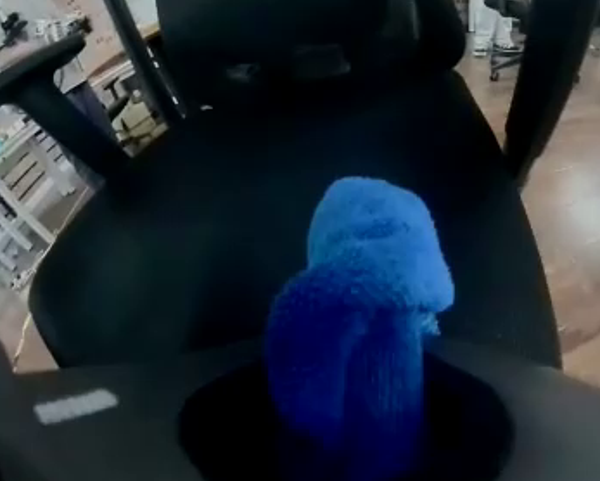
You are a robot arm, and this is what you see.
[request] How much more distant from the viewpoint is point (223, 28) than point (372, 440)?
[reply] roughly 24.3 centimeters
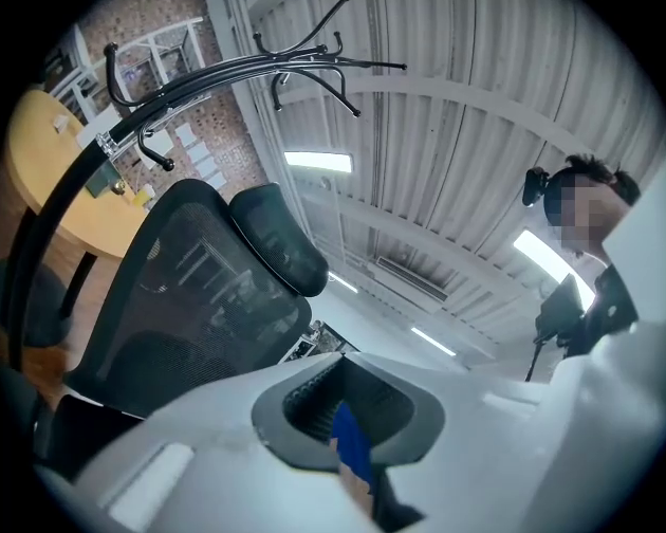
[request] How much more distant from the viewpoint is point (279, 175) than the backrest at (196, 305)?
[reply] roughly 223.0 centimeters
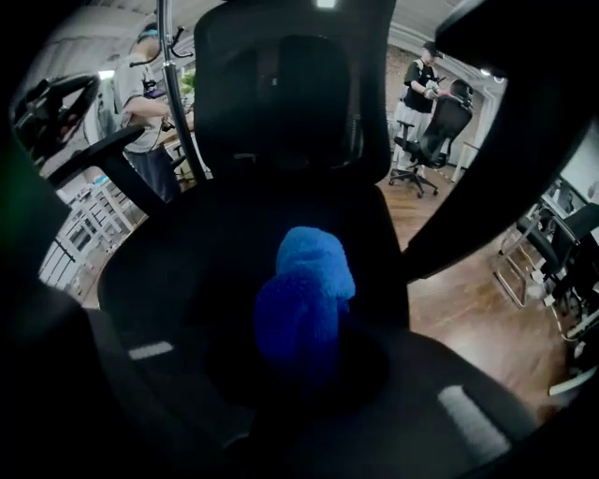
[request] How much more distant from the viewpoint is point (181, 170) than point (403, 239)?
[reply] roughly 96.0 centimeters
